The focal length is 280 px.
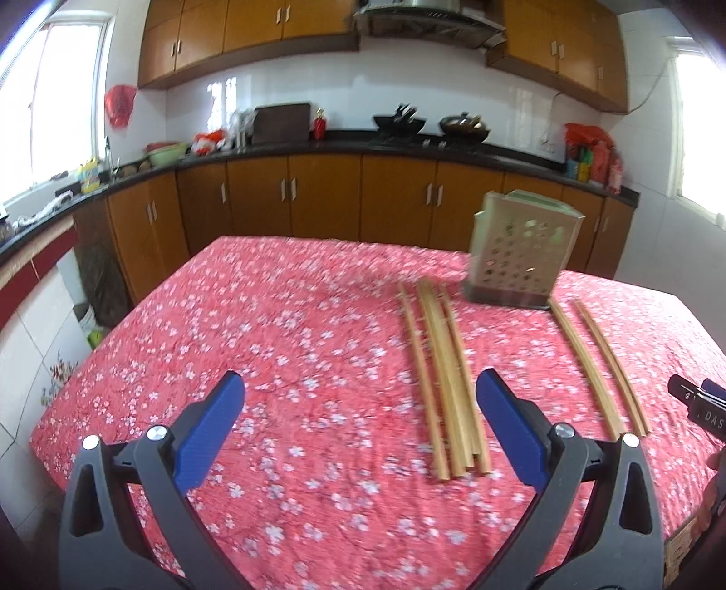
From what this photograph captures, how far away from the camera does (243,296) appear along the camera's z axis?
0.336 meters

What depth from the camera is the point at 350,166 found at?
1.294m

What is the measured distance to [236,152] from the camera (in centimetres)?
134.2

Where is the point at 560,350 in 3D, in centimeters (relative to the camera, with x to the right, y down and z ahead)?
(23.4, 6.4, 26.4)

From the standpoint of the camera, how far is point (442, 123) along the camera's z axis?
136.2 cm

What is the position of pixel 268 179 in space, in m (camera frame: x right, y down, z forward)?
(-0.501, -0.621, 1.341)

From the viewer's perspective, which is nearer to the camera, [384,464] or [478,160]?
[384,464]

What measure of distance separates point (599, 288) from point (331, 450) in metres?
0.559

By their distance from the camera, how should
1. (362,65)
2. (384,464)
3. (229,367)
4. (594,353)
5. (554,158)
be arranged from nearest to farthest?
(384,464) < (229,367) < (594,353) < (362,65) < (554,158)

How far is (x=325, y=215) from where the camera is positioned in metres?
1.441

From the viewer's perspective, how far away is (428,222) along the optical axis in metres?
1.429

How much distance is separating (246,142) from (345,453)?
2.083 metres

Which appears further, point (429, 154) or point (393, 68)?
point (393, 68)

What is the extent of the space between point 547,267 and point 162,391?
0.452m

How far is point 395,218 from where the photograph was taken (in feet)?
4.700

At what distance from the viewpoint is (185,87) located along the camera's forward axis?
1.444m

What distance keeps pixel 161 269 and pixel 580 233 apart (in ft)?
8.450

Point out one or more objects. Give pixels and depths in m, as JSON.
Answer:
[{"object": "pale green perforated utensil holder", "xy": [522, 254], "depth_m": 0.298}]
